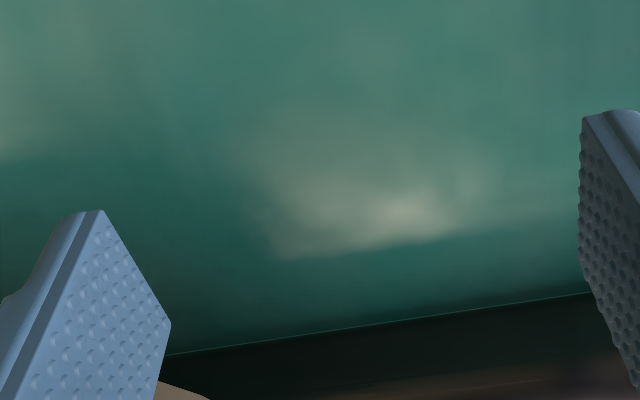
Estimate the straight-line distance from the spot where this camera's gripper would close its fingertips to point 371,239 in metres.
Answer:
0.036

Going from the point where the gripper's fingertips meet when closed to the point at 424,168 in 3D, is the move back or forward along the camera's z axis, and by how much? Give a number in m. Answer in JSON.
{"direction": "forward", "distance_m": 0.020}

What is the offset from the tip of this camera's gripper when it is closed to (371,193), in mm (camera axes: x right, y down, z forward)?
(7, -9, 25)

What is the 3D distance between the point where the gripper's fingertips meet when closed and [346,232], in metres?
0.033

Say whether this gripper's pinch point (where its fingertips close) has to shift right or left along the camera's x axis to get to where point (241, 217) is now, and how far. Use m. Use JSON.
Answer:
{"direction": "left", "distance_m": 0.026}

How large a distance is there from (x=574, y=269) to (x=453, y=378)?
0.154 feet

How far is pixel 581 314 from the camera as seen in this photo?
0.540ft

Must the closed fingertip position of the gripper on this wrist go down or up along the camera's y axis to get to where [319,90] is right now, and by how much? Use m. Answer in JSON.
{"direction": "up", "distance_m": 0.032}

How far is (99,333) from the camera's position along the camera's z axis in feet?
0.381

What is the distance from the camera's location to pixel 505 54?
132 mm

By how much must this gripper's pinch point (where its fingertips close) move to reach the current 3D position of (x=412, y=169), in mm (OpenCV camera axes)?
(17, -15, 20)

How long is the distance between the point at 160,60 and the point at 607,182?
93 millimetres

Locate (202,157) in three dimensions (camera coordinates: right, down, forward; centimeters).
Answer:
(-2.9, -1.0, 15.0)

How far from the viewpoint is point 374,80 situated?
0.136 meters

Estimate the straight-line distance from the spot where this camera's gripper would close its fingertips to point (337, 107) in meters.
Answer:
0.030

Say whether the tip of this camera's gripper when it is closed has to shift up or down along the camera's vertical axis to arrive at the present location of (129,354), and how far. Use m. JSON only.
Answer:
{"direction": "down", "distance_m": 0.025}

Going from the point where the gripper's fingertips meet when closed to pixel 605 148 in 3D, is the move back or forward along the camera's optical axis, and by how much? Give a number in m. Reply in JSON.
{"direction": "back", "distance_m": 0.028}

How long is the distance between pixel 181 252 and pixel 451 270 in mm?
76

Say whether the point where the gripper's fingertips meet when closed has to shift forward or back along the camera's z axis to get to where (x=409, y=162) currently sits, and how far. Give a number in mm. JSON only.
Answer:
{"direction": "forward", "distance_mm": 19}

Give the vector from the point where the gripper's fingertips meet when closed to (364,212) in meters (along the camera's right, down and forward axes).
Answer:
(0.006, -0.004, 0.029)
